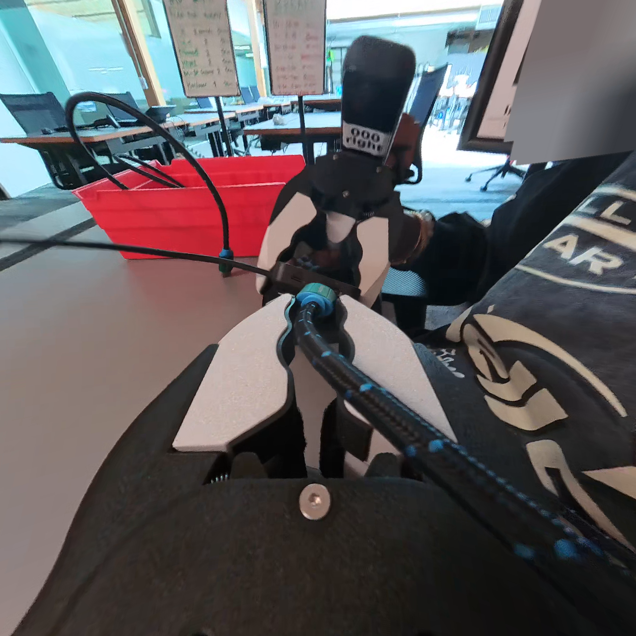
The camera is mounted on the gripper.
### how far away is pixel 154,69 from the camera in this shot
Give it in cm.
In this image, the depth of pixel 154,69 is roughly 359.4 centimeters.

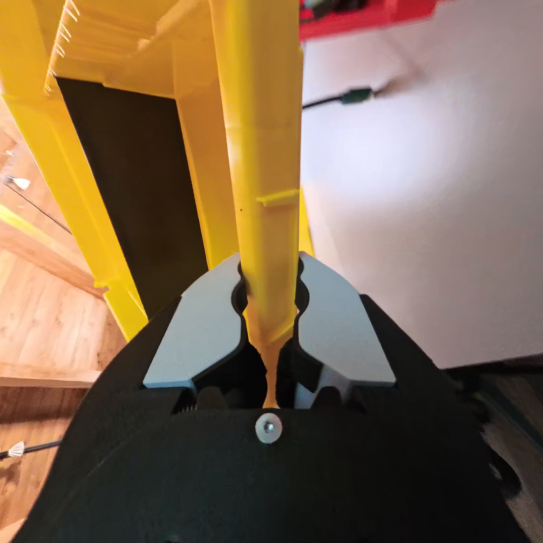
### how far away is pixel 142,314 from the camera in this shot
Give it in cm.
In this image, the depth of pixel 142,314 is roughly 28.0 centimeters.

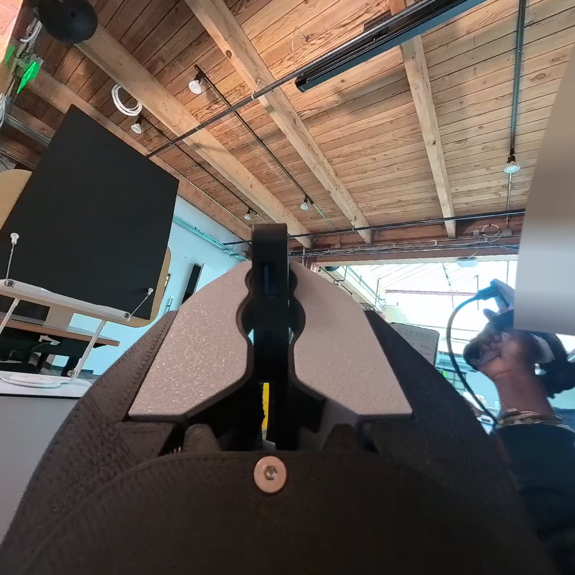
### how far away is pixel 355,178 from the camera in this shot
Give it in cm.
In this image, the depth of pixel 355,178 is roughly 382.3 centimeters.

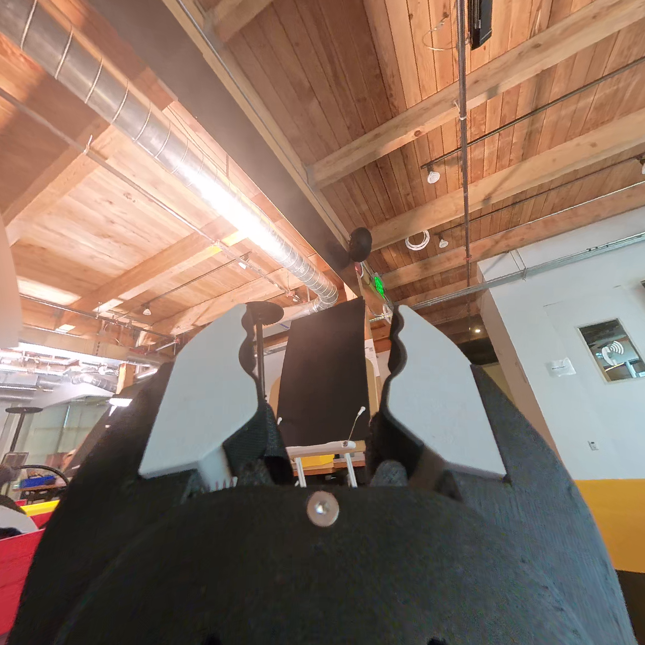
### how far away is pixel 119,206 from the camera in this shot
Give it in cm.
In this image, the depth of pixel 119,206 is roughly 291.1 centimeters.

